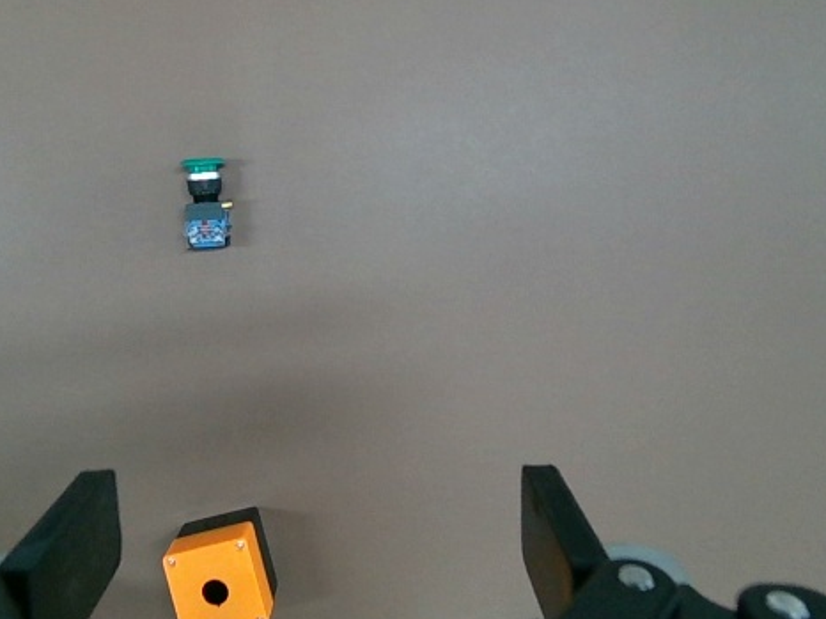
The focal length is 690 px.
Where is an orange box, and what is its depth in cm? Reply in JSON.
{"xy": [217, 575], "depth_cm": 56.4}
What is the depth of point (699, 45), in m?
0.608
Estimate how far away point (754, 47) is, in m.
0.608
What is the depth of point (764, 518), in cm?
61.9
